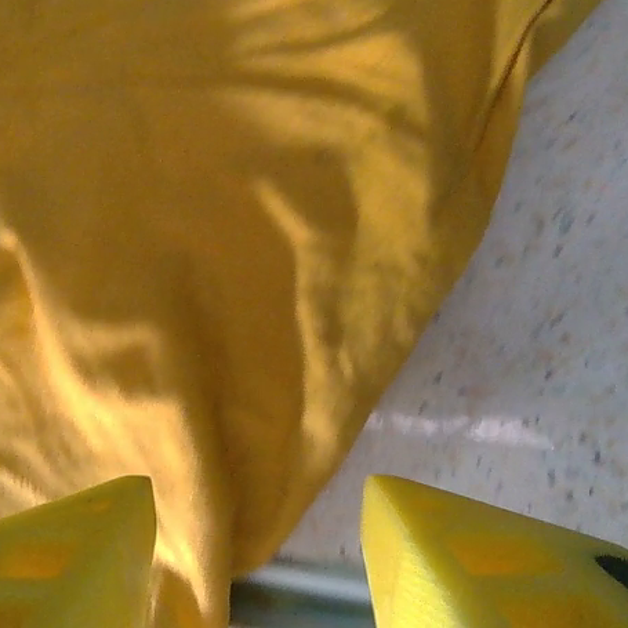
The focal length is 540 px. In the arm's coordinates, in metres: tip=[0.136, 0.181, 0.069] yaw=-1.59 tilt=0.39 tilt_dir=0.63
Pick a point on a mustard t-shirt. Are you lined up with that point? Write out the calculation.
Mustard t-shirt: pixel (162, 210)
Where the gripper would land: (300, 410)
Gap right in the image ~ -0.037 m
Gap up in the image ~ 0.050 m
Image right, in the arm's axes = (cos(yaw), sin(yaw)) = (cos(-1.59), sin(-1.59)) = (-0.019, -1.000)
Image up, in the arm's axes = (-sin(yaw), cos(yaw)) = (1.000, -0.019)
Move = gap right * image right + gap up * image up = -0.037 * (-0.019, -1.000) + 0.050 * (1.000, -0.019) = (0.051, 0.036) m
Target = tip + move = (0.136, 0.181) + (0.051, 0.036) = (0.187, 0.217) m
Length of the move = sqrt(0.051**2 + 0.036**2) = 0.062 m
Lined up (within 0.02 m)? 0.062 >= 0.02, so no
